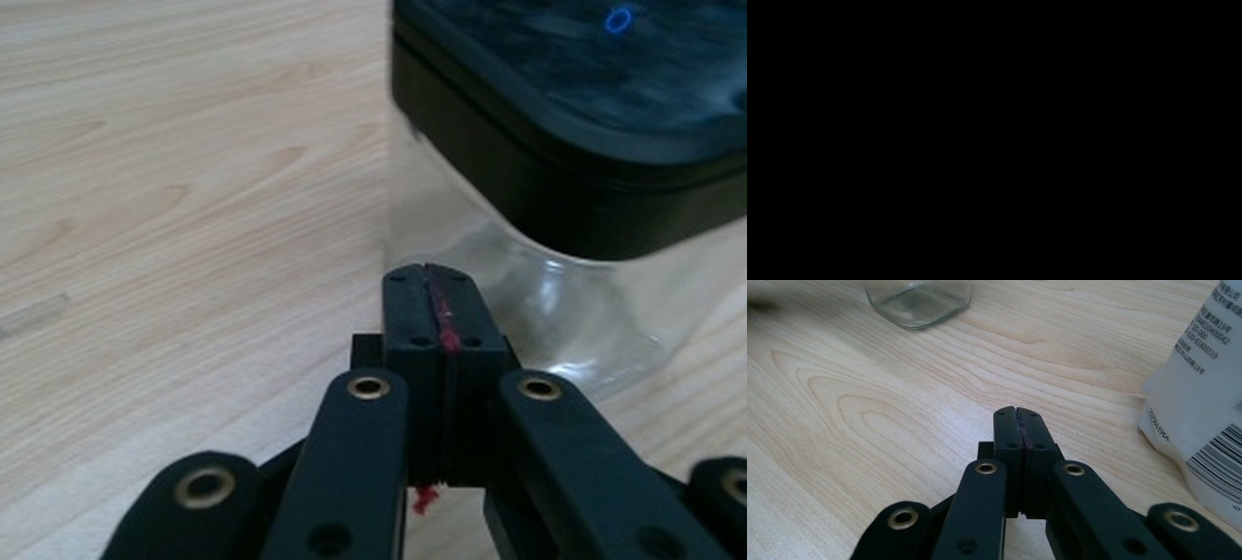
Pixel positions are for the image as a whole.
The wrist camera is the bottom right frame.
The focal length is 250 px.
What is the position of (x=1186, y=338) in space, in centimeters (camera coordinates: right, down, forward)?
(7.9, -3.3, 10.3)

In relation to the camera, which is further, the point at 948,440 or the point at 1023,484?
the point at 948,440

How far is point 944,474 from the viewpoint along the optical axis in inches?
4.95

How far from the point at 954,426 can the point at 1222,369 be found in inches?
4.71

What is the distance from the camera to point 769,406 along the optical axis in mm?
149

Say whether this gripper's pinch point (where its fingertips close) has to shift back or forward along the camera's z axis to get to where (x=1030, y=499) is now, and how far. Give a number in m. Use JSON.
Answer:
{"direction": "back", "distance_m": 0.032}

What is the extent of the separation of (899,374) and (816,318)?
4.14 inches

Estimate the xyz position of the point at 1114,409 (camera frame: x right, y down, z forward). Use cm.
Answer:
(7.4, -0.7, 15.7)

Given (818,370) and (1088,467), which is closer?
(1088,467)

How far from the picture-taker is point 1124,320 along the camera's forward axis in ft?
0.728

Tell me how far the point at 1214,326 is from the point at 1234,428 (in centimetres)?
3.8

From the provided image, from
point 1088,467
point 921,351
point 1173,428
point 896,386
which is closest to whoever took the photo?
point 1088,467

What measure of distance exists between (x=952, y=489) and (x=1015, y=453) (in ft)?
0.179

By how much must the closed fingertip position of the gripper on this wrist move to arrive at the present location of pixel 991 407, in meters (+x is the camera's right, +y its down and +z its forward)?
(-0.010, -0.014, 0.041)

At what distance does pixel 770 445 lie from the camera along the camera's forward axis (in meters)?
0.133

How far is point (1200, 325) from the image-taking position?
0.097 meters

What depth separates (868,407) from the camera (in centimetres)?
15.0

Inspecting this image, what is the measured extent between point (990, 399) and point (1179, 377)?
0.315ft

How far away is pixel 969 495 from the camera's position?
6.2cm

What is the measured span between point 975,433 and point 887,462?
0.048 metres

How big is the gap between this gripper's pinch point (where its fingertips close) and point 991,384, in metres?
0.062

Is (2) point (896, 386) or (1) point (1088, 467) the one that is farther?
(2) point (896, 386)

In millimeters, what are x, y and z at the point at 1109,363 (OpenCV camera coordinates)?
(84, -41, 184)

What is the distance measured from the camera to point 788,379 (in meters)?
0.163

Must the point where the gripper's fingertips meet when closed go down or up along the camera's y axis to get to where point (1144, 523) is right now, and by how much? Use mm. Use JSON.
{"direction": "down", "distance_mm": 18}

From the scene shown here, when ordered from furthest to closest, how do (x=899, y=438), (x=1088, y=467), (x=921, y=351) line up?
(x=921, y=351)
(x=899, y=438)
(x=1088, y=467)

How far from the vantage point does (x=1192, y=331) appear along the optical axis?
0.100 metres
